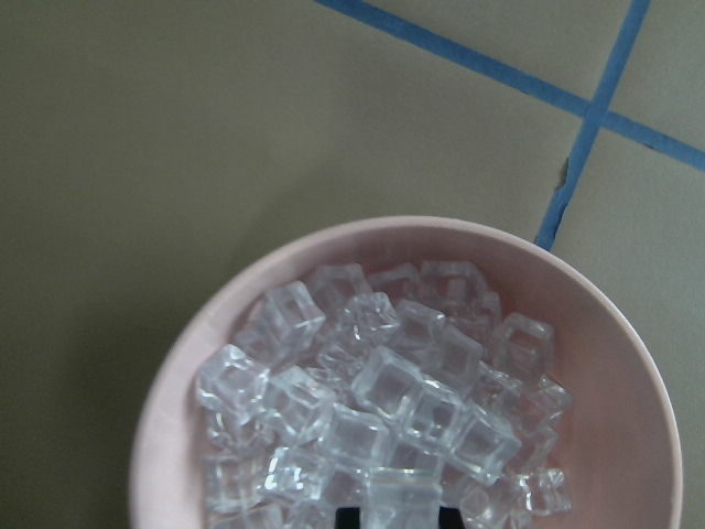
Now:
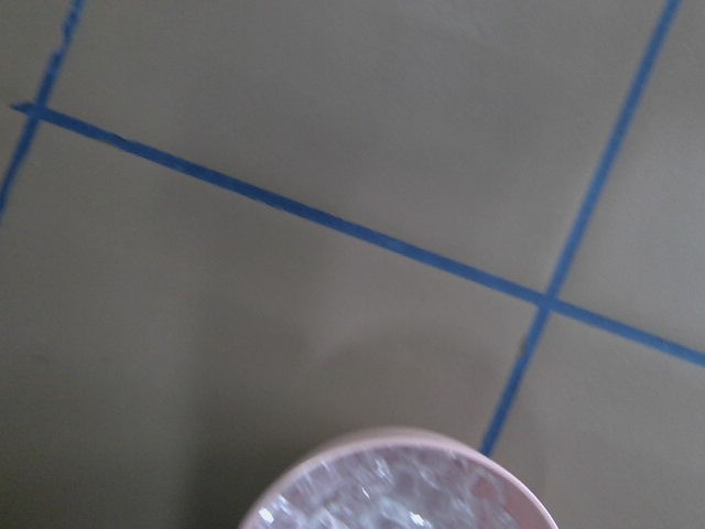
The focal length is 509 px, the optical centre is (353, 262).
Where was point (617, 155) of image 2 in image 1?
out of view
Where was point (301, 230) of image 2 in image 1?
[302, 40]
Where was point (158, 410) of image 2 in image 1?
[116, 265]
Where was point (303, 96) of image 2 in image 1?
out of view
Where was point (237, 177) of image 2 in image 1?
out of view
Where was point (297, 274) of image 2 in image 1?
[298, 95]
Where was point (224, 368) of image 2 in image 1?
[203, 212]
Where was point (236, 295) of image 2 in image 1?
[219, 120]
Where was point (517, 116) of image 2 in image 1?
out of view
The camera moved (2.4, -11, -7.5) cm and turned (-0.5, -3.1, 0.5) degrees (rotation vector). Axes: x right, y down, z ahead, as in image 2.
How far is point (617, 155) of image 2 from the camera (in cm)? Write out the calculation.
Same point in image 1: out of view, so can't triangulate
Depth: about 37.6 cm
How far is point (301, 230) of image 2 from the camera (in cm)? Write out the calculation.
Same point in image 1: (302, 40)
Lens distortion: small
Corrected for the turn = (302, 40) rotated by (0.5, 3.1, -0.5) degrees = (328, 36)
Parallax in y = 36 - 230 = -194 px
Pixels from centre = 36 - 262 = -226 px
Depth = (focal length * move down - pixels from centre * move ahead) / parallax = (509 * (-11) - (-226) * (-7.5)) / (-194) = (-5599 - 1695) / (-194) = -7294 / (-194) = 37.6 cm
